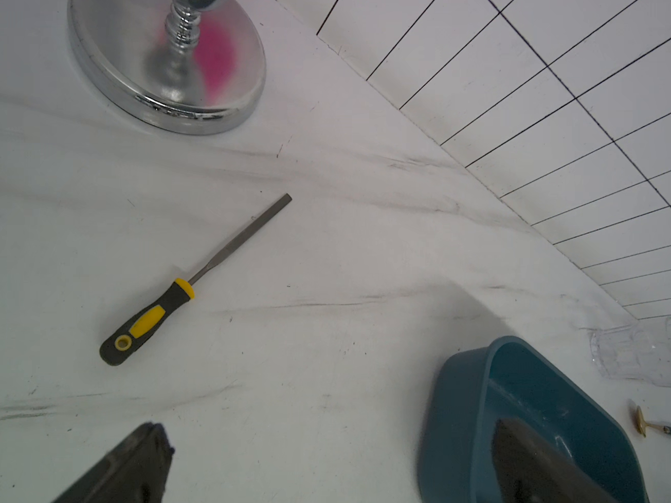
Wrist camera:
- Which of these two is further from the camera: the yellow-handled file at (x=183, y=291), the chrome stand at (x=168, y=40)? Tell me briefly.
- The chrome stand is further away.
- Which of these two is further from the camera: the point at (x=656, y=113), the point at (x=645, y=20)? Tell me briefly.
- The point at (x=656, y=113) is further away.
- Which of these two is further from the camera: the point at (x=434, y=416), the point at (x=561, y=469)? Tell me briefly.
- The point at (x=434, y=416) is further away.
- Which of these two is further from the camera: the point at (x=249, y=471), the point at (x=369, y=387)? Tell me briefly.
- The point at (x=369, y=387) is further away.
- Taking depth into account, what's the distance between the chrome stand at (x=168, y=40) and the yellow-handled file at (x=183, y=291)? Tell me briefly.
- Around 18.5 cm.
- distance camera the point at (x=53, y=11)
Tell me briefly.
- The camera is 23.2 cm from the point at (x=53, y=11).
